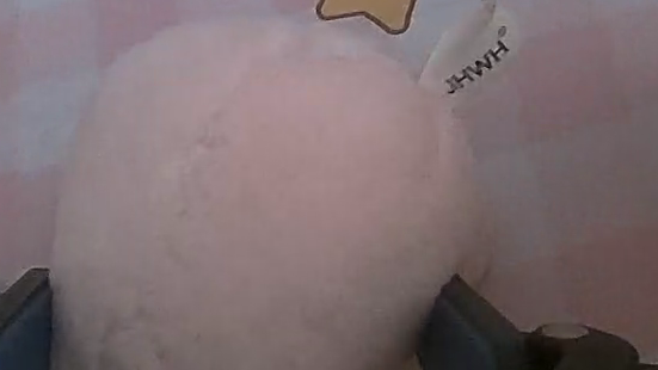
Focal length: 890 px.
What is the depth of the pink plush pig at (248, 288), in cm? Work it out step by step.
Physical span ≈ 5.6 cm
Endpoints: (51, 251), (421, 321)
Span in the image = √((421 - 51)² + (321 - 251)²) = 377 px
Distance = focal length × physical span / span in the image = 890 × 5.6 / 377 = 13.2 cm
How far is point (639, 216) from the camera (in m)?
0.18
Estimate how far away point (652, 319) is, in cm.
16.9
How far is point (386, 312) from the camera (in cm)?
12.2
